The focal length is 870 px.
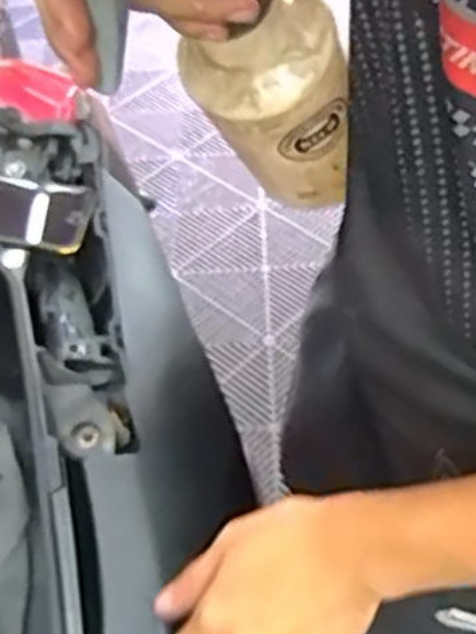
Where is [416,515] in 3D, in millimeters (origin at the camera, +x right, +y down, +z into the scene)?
(88, 97, 433)

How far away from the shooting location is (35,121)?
72.8cm

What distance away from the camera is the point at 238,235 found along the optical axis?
6.317 feet

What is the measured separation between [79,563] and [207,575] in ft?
0.288

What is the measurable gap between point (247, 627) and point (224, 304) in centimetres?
133.0

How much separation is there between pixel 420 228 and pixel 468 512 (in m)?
0.135

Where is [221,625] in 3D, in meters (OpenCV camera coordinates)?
(-0.008, 0.168, 0.487)

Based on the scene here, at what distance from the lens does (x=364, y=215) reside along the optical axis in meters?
0.472

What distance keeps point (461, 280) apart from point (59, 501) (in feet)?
0.972

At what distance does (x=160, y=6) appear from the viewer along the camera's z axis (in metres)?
0.366

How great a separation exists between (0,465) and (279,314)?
1.092 metres

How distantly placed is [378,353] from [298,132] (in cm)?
14.4

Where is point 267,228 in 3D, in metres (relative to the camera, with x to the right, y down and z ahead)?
(0.067, -0.199, 1.919)

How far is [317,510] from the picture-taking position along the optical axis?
0.477 metres

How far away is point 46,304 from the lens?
2.290 feet

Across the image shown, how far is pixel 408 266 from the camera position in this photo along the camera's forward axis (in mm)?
461

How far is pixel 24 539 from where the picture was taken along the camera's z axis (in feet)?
2.311

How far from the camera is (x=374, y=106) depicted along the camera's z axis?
0.431 m
